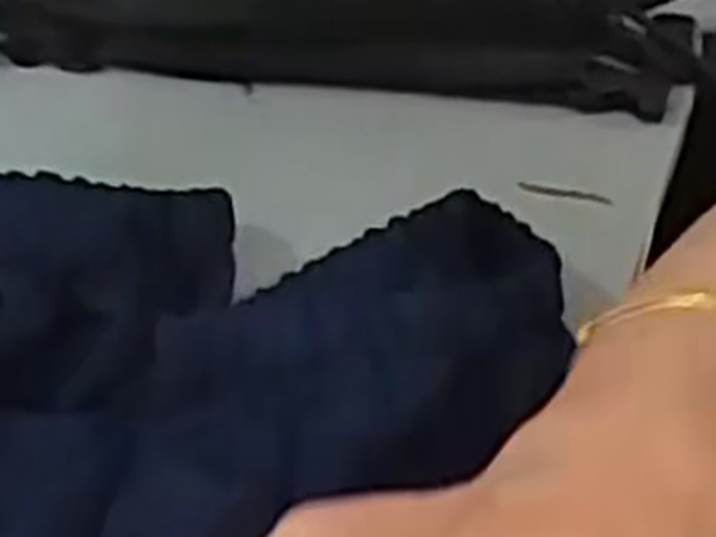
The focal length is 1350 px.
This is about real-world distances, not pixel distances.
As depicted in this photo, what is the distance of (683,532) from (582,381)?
0.157ft

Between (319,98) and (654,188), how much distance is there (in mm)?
141

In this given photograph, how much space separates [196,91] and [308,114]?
5.3 centimetres

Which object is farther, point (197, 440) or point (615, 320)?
point (197, 440)

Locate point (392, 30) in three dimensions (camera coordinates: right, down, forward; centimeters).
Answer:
(1.5, -10.3, 58.2)

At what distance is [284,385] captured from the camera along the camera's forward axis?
381 millimetres

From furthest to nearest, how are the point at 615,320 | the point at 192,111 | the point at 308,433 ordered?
1. the point at 192,111
2. the point at 308,433
3. the point at 615,320

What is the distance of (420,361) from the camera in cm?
40.1

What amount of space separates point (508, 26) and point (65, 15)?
0.194 meters

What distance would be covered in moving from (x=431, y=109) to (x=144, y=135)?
0.121 metres

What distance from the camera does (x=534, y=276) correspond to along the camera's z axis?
1.440 ft

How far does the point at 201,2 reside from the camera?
58.1 centimetres

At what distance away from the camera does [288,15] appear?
22.82 inches

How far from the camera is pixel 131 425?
39.0 cm

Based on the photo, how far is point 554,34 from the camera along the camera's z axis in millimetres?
581

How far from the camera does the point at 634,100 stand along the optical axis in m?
0.555

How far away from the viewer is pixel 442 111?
55.5 cm

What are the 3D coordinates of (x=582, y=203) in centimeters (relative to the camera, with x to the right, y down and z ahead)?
(8.6, -2.5, 52.2)

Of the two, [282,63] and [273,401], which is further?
[282,63]

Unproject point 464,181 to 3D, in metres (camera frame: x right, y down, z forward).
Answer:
(0.041, -0.034, 0.519)

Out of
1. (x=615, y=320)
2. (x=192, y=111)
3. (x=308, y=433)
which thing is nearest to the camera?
(x=615, y=320)

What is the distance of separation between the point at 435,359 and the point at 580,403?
117 millimetres

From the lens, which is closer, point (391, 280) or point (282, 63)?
point (391, 280)
